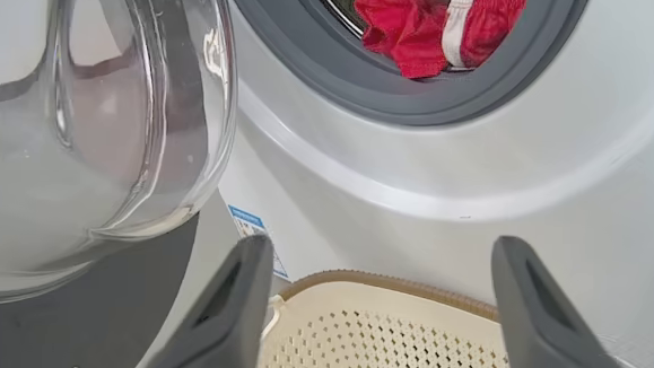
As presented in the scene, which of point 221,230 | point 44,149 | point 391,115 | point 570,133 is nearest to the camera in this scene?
point 44,149

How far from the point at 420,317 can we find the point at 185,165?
289 millimetres

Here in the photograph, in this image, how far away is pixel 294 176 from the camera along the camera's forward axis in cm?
56.2

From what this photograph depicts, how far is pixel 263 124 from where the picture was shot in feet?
1.81

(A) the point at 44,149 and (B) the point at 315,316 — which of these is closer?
(A) the point at 44,149

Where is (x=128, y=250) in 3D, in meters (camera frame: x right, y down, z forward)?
(-0.129, 0.043, 0.366)

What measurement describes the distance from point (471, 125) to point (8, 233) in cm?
29.5

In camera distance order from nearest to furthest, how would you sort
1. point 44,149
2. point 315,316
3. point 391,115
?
point 44,149 < point 391,115 < point 315,316

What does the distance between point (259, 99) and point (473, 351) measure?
12.43 inches

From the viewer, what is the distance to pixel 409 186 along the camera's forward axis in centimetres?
47.6

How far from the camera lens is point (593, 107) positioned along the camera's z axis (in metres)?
0.33

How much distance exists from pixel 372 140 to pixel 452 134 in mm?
84

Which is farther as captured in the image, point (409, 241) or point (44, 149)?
point (409, 241)

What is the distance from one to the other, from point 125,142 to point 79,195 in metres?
0.04

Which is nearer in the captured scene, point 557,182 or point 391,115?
point 557,182

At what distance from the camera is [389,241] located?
51.5cm

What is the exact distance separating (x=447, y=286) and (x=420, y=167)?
0.388 feet

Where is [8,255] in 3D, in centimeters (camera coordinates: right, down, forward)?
(-15.4, 3.5, 27.5)

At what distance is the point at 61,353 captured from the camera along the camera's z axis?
311 mm

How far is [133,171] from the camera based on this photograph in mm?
312

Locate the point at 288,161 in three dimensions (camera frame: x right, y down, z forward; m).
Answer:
(-0.038, -0.021, 0.552)

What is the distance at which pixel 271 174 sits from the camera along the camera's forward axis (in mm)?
592

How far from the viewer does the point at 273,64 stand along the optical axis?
0.51 metres
